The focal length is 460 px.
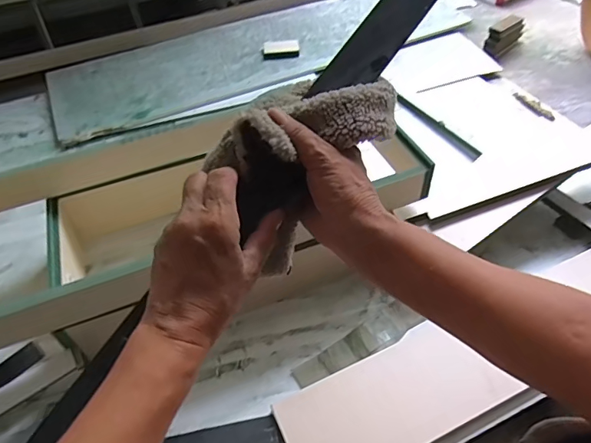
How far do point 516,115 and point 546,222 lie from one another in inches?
12.76

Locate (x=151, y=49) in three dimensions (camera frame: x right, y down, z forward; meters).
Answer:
(-0.389, -0.466, 1.250)

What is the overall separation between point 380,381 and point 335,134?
411 millimetres

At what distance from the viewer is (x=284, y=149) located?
1.099ft

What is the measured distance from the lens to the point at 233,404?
2.197 feet

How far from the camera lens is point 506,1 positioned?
1.46 metres

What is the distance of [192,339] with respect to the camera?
30.1 cm

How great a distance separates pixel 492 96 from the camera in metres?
1.11

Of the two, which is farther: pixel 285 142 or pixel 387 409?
pixel 387 409

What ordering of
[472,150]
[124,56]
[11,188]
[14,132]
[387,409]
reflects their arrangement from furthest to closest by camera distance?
1. [124,56]
2. [14,132]
3. [472,150]
4. [11,188]
5. [387,409]

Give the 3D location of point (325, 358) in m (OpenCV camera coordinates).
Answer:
(0.045, 0.210, 0.710)

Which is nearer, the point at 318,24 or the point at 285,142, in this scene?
the point at 285,142

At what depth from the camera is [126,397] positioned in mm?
270

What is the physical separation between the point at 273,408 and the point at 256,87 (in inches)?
30.80

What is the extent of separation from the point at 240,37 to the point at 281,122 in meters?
1.01

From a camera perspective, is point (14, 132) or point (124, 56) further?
point (124, 56)

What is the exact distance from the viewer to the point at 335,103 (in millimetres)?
352

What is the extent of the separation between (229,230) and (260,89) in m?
0.88

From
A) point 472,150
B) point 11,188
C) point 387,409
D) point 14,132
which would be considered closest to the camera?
point 387,409

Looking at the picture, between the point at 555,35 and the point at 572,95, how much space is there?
317 mm

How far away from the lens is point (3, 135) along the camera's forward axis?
1050mm

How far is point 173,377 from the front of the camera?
286mm

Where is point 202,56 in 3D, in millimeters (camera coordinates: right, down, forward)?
(-244, -432, 1208)
